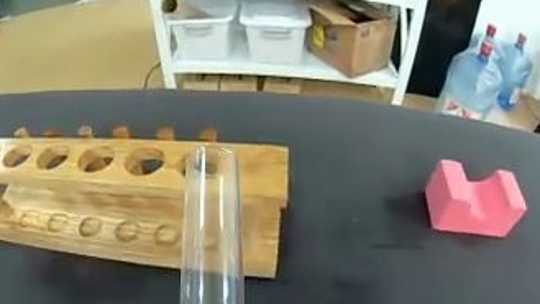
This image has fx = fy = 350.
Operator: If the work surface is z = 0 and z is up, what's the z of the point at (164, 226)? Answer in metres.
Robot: 0.017
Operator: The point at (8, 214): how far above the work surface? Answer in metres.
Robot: 0.018
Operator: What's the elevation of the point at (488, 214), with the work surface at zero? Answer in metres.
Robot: 0.025
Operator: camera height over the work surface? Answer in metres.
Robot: 0.212
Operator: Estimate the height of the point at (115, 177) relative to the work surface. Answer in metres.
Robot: 0.084
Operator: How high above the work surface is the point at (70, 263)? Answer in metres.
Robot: 0.000
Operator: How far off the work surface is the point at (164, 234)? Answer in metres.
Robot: 0.016
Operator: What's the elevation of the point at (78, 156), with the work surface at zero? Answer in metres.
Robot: 0.085
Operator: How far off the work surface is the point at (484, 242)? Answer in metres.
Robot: 0.000
